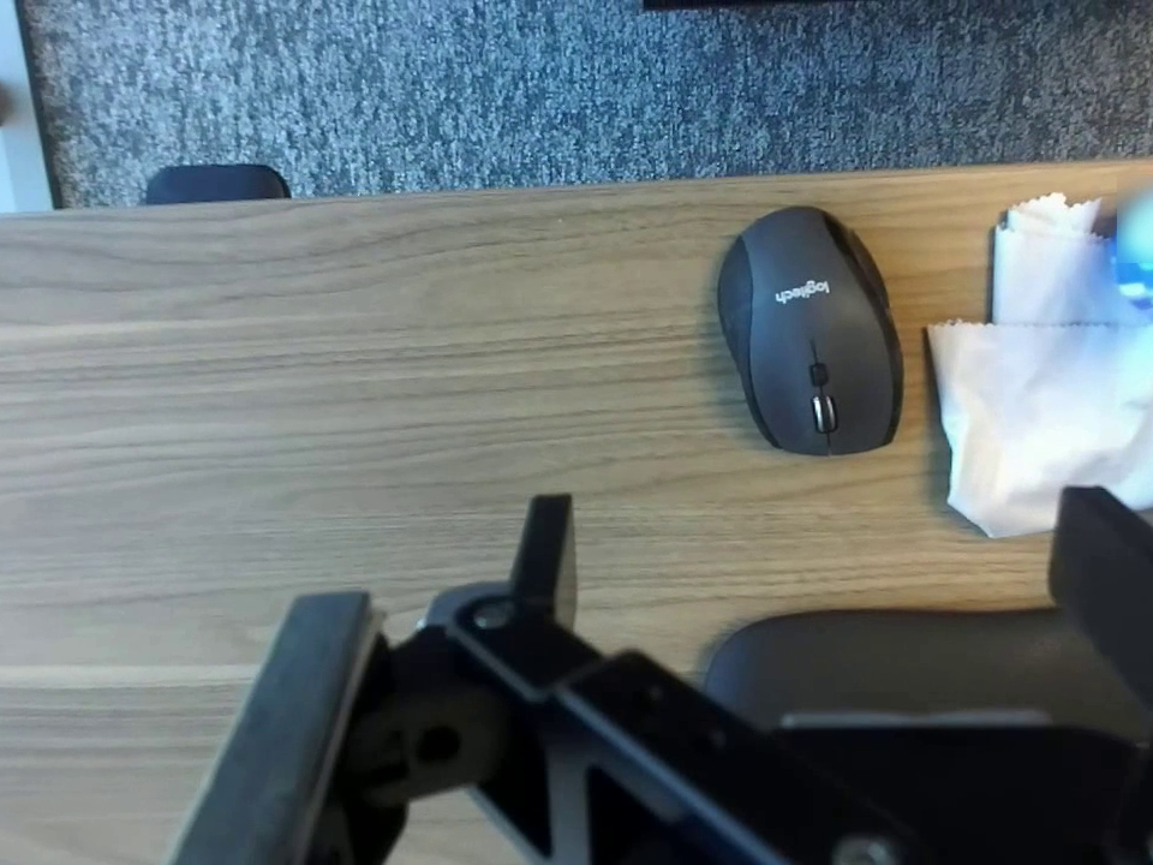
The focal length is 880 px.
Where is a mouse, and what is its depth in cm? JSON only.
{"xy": [810, 336], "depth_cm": 34.3}
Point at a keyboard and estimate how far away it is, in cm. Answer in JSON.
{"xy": [912, 658], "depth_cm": 39.2}
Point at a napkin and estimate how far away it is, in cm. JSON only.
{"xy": [1068, 410], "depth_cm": 36.8}
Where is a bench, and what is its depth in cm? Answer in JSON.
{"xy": [287, 422], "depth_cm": 41.1}
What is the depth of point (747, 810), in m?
0.074
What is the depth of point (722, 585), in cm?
41.0
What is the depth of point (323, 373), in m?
0.405
